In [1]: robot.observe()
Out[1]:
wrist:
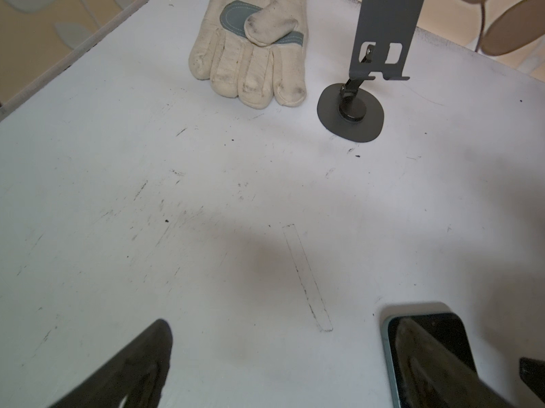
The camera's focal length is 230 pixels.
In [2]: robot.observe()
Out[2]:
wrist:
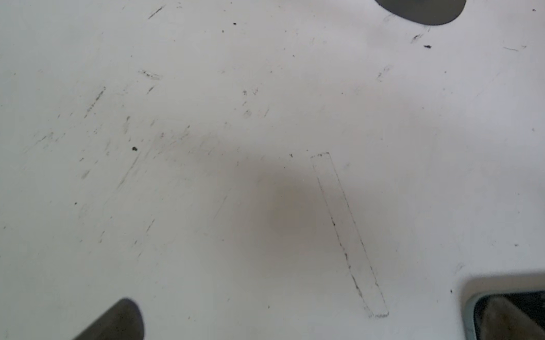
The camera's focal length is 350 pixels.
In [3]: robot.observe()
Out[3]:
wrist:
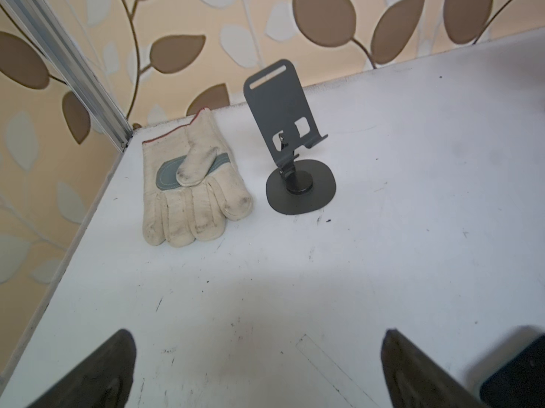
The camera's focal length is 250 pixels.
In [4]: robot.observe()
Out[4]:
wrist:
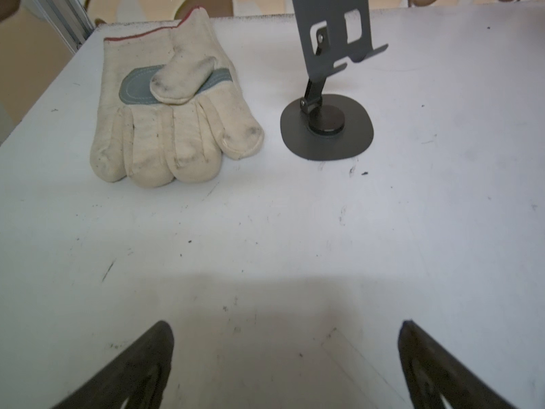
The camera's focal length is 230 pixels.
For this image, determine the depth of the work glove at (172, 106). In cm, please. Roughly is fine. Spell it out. twenty-one centimetres
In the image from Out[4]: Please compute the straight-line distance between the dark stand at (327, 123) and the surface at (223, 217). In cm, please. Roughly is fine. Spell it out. twelve centimetres
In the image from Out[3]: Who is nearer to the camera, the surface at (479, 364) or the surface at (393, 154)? the surface at (479, 364)
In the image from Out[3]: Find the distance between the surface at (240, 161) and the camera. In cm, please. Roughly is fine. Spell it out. thirty-five centimetres
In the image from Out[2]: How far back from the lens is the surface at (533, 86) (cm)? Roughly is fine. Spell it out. twenty-two centimetres
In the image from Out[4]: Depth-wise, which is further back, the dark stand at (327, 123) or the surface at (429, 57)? the surface at (429, 57)
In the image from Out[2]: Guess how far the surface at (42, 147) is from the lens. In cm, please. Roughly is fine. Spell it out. twenty-one centimetres
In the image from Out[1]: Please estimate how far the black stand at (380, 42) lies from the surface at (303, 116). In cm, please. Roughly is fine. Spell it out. ten centimetres
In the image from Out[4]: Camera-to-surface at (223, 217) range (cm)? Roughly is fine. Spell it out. seventeen centimetres
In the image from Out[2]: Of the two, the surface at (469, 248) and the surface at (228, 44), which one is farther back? the surface at (228, 44)
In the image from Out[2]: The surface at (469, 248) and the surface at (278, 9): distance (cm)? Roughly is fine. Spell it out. nineteen centimetres
